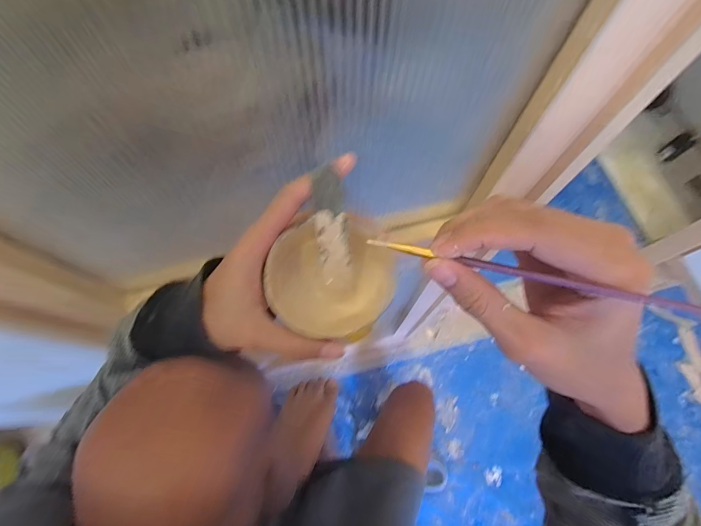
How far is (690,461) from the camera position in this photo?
1102 millimetres

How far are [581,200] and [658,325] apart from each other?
1.688 ft

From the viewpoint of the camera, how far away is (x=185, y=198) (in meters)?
1.074

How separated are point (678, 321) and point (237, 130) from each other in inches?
61.89

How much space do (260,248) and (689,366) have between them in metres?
1.571

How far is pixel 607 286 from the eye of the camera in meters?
0.150

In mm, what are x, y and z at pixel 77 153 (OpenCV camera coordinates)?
(-609, -245, 812)

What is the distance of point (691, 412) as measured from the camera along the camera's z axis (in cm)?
117.3

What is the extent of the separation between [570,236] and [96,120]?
98.1 cm

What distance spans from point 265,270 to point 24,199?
2.492ft

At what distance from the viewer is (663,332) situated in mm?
1251

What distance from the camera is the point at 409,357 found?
1223 mm

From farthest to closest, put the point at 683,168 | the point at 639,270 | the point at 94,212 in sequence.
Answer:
the point at 683,168 > the point at 94,212 > the point at 639,270

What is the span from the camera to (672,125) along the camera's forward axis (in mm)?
1511

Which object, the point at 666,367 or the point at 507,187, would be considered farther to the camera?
the point at 666,367

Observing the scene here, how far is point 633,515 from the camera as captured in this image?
0.243 metres

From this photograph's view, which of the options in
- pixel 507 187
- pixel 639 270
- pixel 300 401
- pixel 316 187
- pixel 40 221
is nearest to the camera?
pixel 639 270

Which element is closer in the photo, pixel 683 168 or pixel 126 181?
pixel 126 181

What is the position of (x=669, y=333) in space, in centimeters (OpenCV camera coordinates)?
(109.0, 24.2, 124.2)

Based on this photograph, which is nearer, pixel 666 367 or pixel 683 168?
pixel 666 367

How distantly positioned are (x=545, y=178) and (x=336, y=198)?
230mm

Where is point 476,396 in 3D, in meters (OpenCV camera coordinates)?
(0.403, 0.428, 1.167)

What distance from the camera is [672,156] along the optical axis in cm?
146.7
